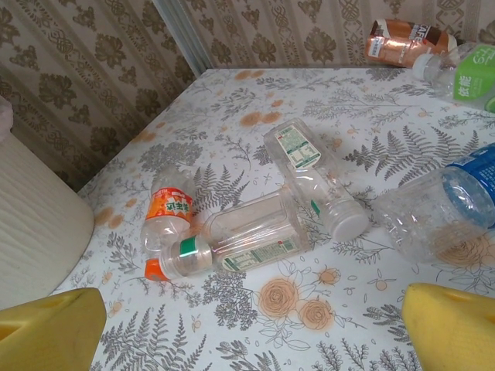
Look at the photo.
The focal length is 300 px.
To guard the orange-label bottle near (168, 201) against a sideways collision with the long bottle near (258, 232), on which side of the orange-label bottle near (168, 201) should a bumper go, left or right?
=> Right
If the orange-label bottle near (168, 201) and the long bottle near (258, 232) were packed into a tray keeping their left-to-right order from the photo, which end would the long bottle near (258, 232) go in, left or right?
=> Right
